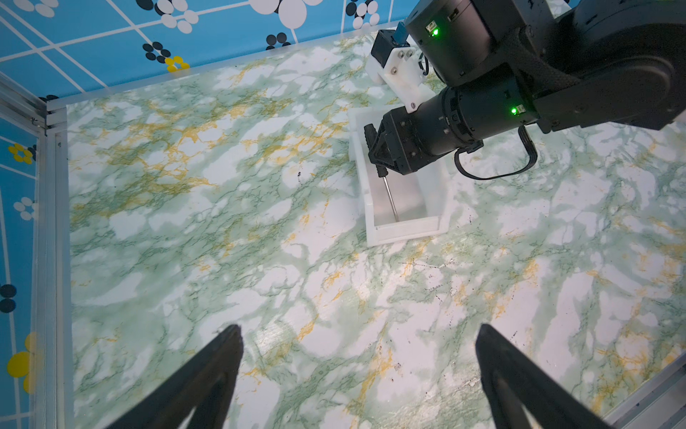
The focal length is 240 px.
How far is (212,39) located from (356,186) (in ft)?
1.236

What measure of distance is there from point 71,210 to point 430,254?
1.717ft

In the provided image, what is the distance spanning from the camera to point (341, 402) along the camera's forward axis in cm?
29.3

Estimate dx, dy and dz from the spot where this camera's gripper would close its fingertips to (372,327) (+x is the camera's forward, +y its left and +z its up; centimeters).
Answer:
(22.9, -2.3, -11.0)

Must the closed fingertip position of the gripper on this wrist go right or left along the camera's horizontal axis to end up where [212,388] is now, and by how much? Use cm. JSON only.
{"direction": "left", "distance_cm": 4.8}

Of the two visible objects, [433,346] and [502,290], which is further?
[502,290]

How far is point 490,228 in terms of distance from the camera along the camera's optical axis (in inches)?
15.15

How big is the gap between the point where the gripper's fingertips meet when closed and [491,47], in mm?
189

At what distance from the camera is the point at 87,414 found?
0.893 ft

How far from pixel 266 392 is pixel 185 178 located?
306mm

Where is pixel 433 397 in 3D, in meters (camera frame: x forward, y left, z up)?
(0.301, -0.096, -0.232)

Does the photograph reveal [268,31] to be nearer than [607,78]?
No

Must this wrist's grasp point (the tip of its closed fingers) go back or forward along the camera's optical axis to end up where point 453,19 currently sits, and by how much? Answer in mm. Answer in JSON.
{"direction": "forward", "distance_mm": 65}

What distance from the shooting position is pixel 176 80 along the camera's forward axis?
0.432m

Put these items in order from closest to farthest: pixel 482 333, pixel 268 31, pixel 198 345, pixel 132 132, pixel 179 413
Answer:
pixel 179 413
pixel 482 333
pixel 198 345
pixel 132 132
pixel 268 31

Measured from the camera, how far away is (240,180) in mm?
380

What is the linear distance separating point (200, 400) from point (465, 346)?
339 mm

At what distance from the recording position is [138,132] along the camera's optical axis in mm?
392

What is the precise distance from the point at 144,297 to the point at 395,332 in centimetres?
33.5

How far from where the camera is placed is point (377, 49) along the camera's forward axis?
0.266m

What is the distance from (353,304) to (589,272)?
0.369 m

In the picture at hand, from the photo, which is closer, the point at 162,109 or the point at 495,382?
the point at 495,382

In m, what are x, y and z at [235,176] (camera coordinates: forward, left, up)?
(0.381, 0.193, 0.035)

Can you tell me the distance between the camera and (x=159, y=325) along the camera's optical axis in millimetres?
306

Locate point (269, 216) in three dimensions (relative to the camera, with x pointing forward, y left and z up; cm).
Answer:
(36.4, 13.3, -2.3)

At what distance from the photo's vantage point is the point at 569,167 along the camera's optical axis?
0.437m

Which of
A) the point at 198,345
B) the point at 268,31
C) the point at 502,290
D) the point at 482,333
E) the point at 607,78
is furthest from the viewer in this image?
the point at 268,31
